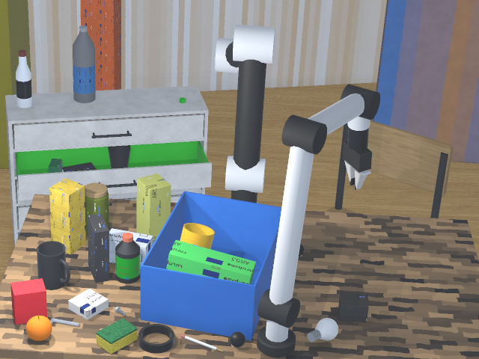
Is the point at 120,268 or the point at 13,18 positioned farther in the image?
the point at 13,18

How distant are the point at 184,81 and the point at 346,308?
334.0 cm

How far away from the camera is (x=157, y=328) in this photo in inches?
113.51

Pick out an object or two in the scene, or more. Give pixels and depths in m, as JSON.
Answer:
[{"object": "mug", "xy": [52, 265], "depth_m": 2.993}, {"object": "box", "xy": [98, 247], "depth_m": 3.019}]

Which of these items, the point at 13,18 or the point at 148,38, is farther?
the point at 148,38

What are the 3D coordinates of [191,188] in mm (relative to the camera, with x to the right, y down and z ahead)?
(-198, 39, 4678)

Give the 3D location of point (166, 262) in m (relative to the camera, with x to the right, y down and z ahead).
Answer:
(-0.202, 0.229, 3.105)

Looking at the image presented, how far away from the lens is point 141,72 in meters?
6.044

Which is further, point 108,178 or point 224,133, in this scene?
point 224,133

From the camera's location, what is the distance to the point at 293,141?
2.606 metres

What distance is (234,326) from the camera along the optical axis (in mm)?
2874

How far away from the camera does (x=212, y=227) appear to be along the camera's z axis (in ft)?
10.581

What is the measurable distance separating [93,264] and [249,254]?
0.458 meters

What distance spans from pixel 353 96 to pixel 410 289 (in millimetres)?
617

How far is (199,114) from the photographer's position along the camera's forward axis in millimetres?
4573

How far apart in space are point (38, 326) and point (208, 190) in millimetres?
2478

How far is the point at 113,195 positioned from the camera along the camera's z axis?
15.118 feet

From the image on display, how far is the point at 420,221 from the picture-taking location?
344.8 centimetres
